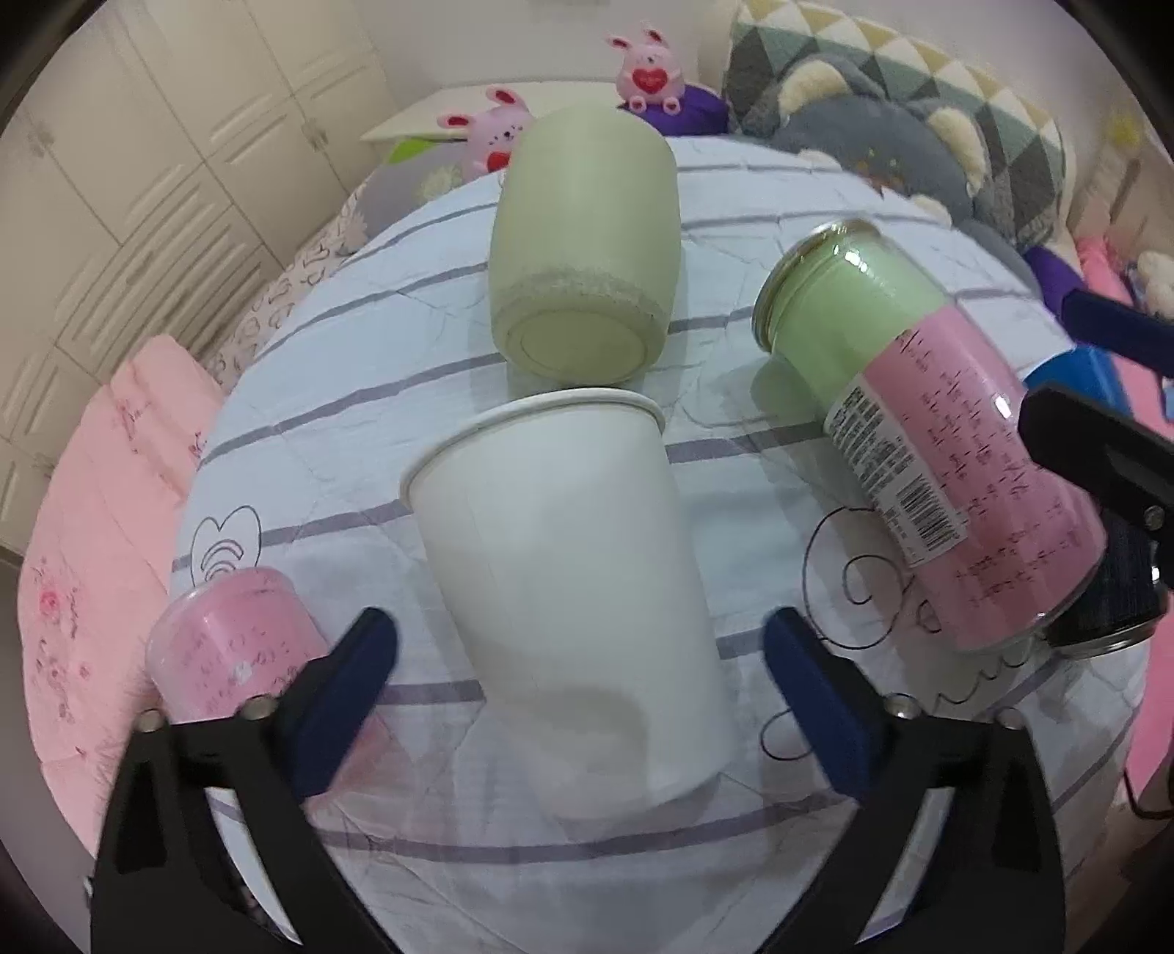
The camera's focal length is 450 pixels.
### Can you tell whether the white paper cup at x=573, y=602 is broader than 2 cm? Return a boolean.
true

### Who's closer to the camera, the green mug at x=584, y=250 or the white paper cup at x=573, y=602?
the white paper cup

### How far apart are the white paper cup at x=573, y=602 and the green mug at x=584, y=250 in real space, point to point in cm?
10.0 cm

